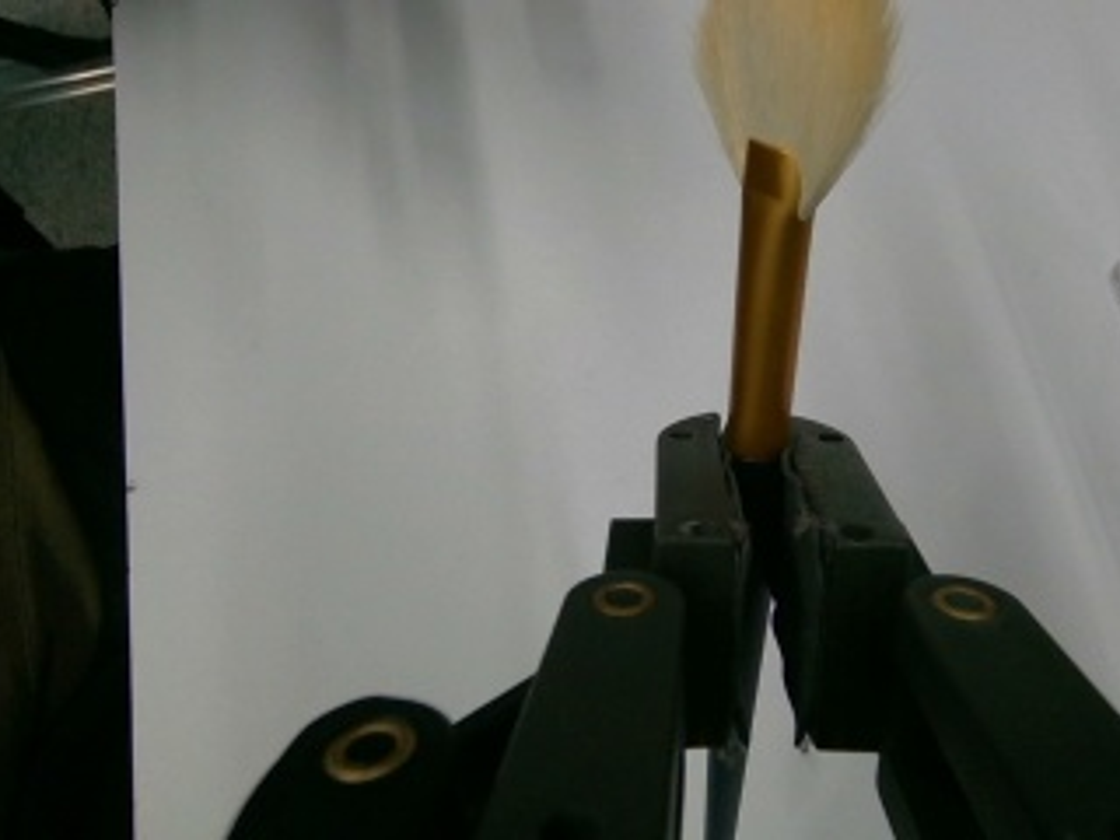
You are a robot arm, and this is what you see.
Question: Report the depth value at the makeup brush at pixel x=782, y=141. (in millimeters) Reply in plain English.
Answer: From where the picture was taken, the makeup brush at pixel x=782, y=141 is about 82 millimeters away.

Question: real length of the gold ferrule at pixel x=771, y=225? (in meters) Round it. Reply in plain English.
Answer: The physical length of the gold ferrule at pixel x=771, y=225 comes to roughly 0.04 meters.

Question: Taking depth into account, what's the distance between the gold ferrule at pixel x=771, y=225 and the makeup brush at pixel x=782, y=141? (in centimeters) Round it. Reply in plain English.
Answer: The 3D distance between the gold ferrule at pixel x=771, y=225 and the makeup brush at pixel x=782, y=141 comes to 1 centimeter.

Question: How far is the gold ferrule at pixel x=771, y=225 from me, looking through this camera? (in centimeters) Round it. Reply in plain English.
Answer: Relative to the camera, the gold ferrule at pixel x=771, y=225 sits at a depth of 9 centimeters.

